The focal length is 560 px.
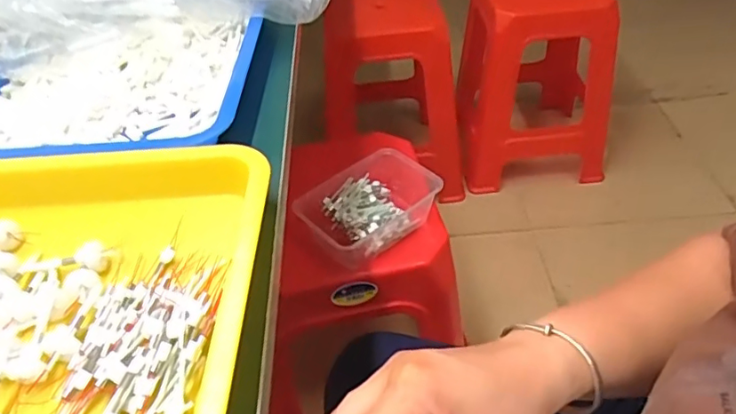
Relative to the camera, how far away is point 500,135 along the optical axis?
4.562 ft

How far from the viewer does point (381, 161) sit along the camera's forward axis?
0.741m

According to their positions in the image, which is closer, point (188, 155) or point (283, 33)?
point (188, 155)

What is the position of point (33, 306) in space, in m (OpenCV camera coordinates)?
(-0.200, 0.060, 0.332)

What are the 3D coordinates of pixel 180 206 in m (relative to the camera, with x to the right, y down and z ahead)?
(-0.137, 0.000, 0.404)

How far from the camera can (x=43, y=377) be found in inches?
12.04

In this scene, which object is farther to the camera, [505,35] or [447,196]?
[447,196]

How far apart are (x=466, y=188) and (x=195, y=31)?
976 millimetres

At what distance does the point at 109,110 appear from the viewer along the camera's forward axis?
1.602ft

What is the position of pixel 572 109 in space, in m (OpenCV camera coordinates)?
(0.607, -0.288, 1.647)

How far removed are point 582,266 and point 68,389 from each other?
1209 millimetres

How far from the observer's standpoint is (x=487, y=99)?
134.5 centimetres

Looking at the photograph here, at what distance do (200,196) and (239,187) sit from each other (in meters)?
0.032

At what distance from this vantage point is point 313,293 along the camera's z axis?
706 millimetres

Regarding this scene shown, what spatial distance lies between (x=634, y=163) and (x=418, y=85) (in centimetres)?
60.8

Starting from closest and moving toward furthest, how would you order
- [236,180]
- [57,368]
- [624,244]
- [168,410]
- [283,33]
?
[168,410] < [57,368] < [236,180] < [283,33] < [624,244]

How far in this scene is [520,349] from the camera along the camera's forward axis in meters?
0.311

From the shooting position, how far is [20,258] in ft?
1.217

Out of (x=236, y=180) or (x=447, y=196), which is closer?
(x=236, y=180)

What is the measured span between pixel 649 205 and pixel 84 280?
1347 millimetres

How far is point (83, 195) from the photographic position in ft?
1.338

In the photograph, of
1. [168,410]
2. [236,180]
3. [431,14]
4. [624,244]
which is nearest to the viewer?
[168,410]

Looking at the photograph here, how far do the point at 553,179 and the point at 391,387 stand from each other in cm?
121.2
